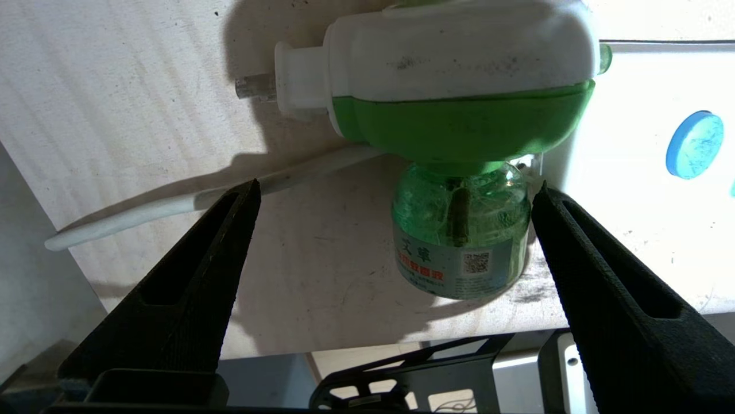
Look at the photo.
(1) Give the depth of the spot at (x=505, y=310) relative to the camera. (in cm) A rough figure will do. Reply in plain English.
Solution: About 18 centimeters.
(2) Let me check the distance from the spot at (x=505, y=310) to the spot at (x=378, y=51). (in cm) A rough figure will do. Reply in plain English.
Solution: ~14 centimeters
(3) Based on this photo, what's the distance between the spot at (x=242, y=16) and the spot at (x=376, y=50)? (in cm) A rough figure will do. Reply in plain English.
Solution: About 7 centimeters.
(4) How much distance lies between the spot at (x=370, y=217) and the spot at (x=489, y=49), point to point? (in cm) A rough figure will do. Reply in plain English.
Solution: My estimate is 9 centimeters.
(5) camera to the spot at (x=242, y=16) longer than camera to the spot at (x=378, y=51)?
Solution: Yep
(6) Pick the nearer of the spot at (x=269, y=106) and the spot at (x=489, y=49). Reply in plain English.
Solution: Going with the spot at (x=489, y=49).
(7) which one closer to camera, the spot at (x=370, y=217) or the spot at (x=376, y=50)? Reply in plain English.
Solution: The spot at (x=376, y=50) is closer to the camera.
